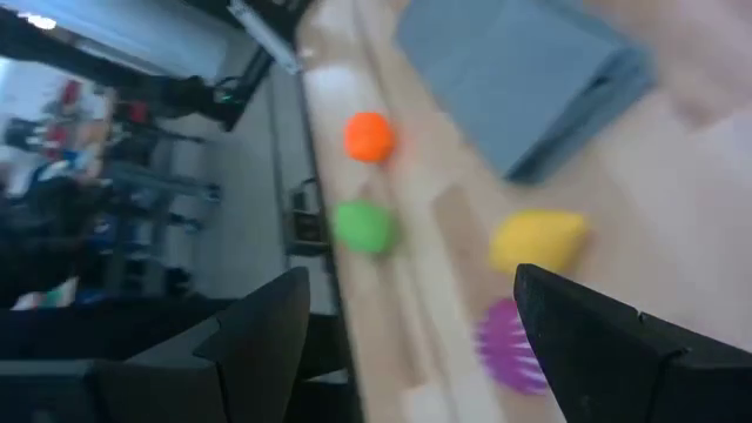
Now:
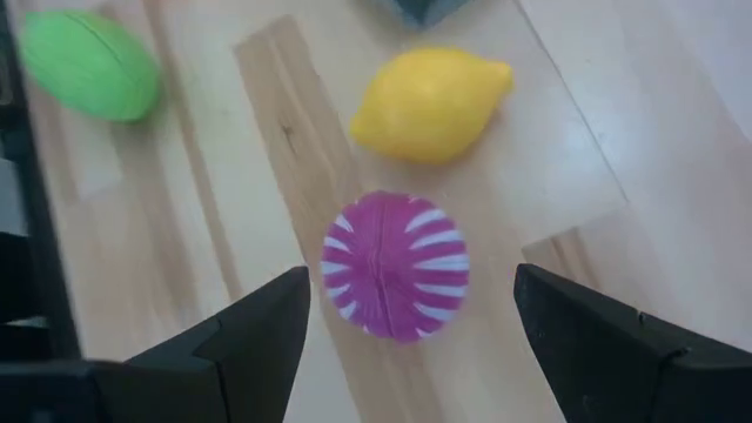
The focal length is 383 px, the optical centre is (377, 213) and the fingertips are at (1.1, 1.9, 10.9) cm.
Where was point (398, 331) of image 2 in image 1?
[519, 388]
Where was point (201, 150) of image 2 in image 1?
[417, 269]
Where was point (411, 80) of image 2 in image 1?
[515, 234]
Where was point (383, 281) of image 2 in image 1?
[505, 355]
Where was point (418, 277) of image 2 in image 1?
[521, 353]
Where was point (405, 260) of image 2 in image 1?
[510, 342]
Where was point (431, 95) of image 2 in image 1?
[526, 244]
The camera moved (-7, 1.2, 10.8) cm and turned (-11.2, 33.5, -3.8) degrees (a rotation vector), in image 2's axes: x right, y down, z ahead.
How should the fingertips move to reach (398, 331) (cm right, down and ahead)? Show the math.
In image 1: (519, 388)
Lens distortion: small
Without the rotation = (519, 388) rotated by (11.2, -33.5, 3.8) degrees = (277, 300)
Shift in x = 277 - 398 = -121 px
Pixels from centre = 277 - 377 = -100 px
Depth = (focal length * move right - pixels from centre * move ahead) / shift = (383 * (-7) - (-100) * 10.8) / (-121) = (-2681 - (-1080)) / (-121) = -1601 / (-121) = 13.2 cm
Right of the camera = (x - centre x) * depth / focal length = (398 - 377) * 13.2 / 383 = 0.7 cm
Down from the camera = (y - centre y) * depth / focal length = (331 - 213) * 13.2 / 383 = 4.1 cm
From the fingertips = (right, down, depth) - fingertips = (0.7, 4.1, 13.2) - (1.1, 1.9, 10.9) = (-0.4, 2.2, 2.3) cm
Would the fingertips close on that exact spot? no
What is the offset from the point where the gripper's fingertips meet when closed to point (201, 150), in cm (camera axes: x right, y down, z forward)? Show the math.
In image 1: (417, 269)
Lens distortion: small
Without the rotation = (417, 269) rotated by (11.2, -33.5, 3.8) degrees = (176, 188)
Shift in y = 188 - 150 = 38 px
Pixels from centre = 188 - 213 = -25 px
Depth = (focal length * move down - pixels from centre * move ahead) / shift = (383 * 1.2 - (-25) * 10.8) / 38 = (459.6 - (-270)) / 38 = 729.6 / 38 = 19.2 cm
Right of the camera = (x - centre x) * depth / focal length = (201 - 377) * 19.2 / 383 = -8.8 cm
Down from the camera = (y - centre y) * depth / focal length = (150 - 213) * 19.2 / 383 = -3.2 cm
From the fingertips = (right, down, depth) - fingertips = (-8.8, -3.2, 19.2) - (1.1, 1.9, 10.9) = (-9.9, -5.1, 8.3) cm
Would the fingertips close on that exact spot? no
